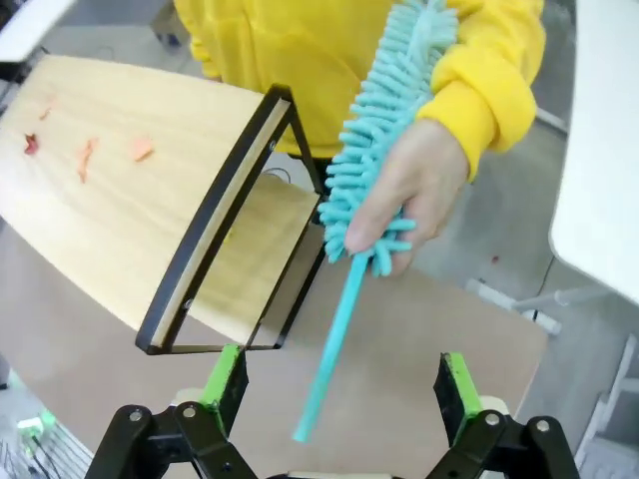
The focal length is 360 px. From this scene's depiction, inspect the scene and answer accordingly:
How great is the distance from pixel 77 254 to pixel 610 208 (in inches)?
29.33

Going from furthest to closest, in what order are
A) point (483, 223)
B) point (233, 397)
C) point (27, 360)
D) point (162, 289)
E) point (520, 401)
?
point (483, 223)
point (27, 360)
point (520, 401)
point (162, 289)
point (233, 397)

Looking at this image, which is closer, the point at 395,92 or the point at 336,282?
the point at 395,92

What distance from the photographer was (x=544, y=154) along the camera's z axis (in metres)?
1.248

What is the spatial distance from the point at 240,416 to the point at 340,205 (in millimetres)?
451

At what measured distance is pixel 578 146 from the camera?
1.654ft

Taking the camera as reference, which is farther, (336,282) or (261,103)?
(336,282)

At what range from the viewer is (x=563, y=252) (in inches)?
19.05

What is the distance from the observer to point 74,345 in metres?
0.676

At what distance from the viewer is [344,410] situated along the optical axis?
51.2 cm

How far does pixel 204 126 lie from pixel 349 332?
376 mm

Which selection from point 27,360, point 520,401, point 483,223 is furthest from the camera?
point 483,223

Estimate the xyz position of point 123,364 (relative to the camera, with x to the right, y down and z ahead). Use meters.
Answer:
(-0.372, 0.226, 0.632)

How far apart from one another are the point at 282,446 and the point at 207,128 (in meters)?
0.479

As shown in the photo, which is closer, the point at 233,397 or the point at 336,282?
the point at 233,397

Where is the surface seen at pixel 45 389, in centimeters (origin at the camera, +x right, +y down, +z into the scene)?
(-65.1, 34.2, 67.7)

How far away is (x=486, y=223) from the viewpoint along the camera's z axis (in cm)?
125.5

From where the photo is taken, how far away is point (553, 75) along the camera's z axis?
123.1 centimetres

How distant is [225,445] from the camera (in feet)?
0.275

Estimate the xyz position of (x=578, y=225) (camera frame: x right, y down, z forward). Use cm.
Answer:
(43.5, -4.1, 48.3)

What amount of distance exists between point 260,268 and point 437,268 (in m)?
0.989

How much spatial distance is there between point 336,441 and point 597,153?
660mm

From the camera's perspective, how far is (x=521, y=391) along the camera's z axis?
0.450 m
